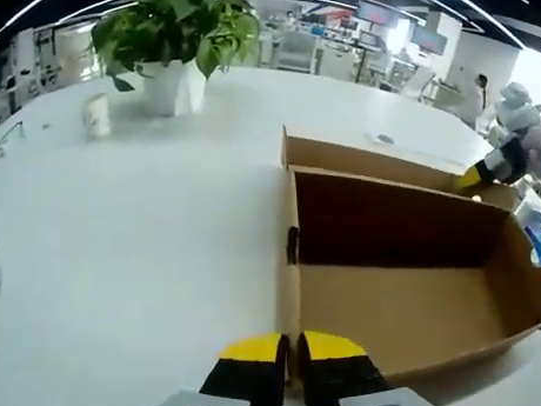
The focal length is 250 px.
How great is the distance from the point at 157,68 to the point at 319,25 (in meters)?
5.48

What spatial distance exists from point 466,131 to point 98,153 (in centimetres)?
124.1

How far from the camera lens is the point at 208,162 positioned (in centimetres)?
36.2

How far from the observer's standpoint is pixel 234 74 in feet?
2.70

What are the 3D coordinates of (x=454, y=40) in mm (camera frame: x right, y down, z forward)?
(4067, -3941, 3615)

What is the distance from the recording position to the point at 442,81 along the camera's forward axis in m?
2.82

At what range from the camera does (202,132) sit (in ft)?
1.44

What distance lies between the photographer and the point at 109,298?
7.39 inches

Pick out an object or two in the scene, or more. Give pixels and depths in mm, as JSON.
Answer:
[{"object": "shoe box", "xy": [415, 284], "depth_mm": 216}]

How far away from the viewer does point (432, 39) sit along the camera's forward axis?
97.37 inches

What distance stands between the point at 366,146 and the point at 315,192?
12.50 inches

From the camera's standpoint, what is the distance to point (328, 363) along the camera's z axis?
74 millimetres

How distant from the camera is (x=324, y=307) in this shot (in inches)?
7.72

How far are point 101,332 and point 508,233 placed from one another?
45.7 cm

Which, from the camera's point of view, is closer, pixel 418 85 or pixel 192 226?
pixel 192 226

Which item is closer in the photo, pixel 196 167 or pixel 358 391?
pixel 358 391

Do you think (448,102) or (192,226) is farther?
(448,102)

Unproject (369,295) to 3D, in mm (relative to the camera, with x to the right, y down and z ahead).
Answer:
(91, 86, 205)
